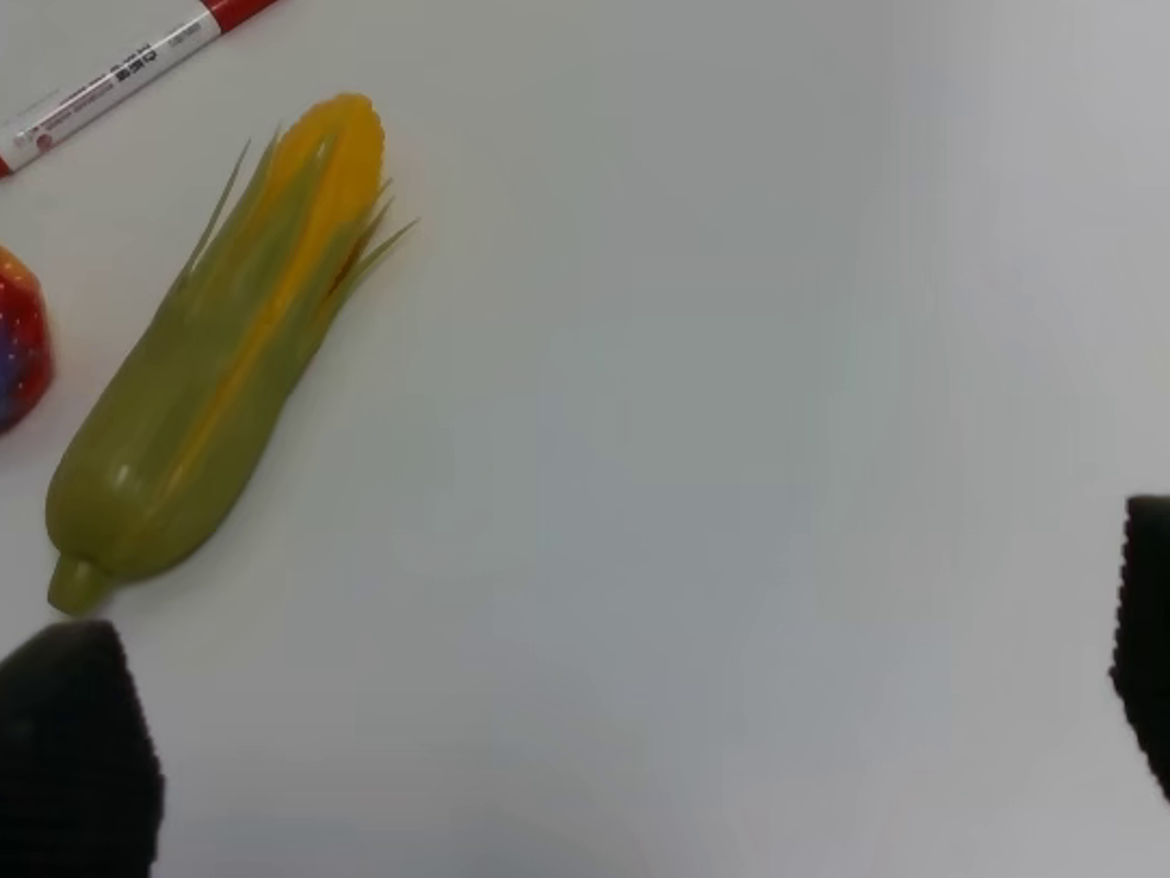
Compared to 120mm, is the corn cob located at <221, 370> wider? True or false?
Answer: false
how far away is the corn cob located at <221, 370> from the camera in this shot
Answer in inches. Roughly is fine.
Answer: about 17in
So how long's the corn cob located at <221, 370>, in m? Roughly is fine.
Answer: about 0.20m
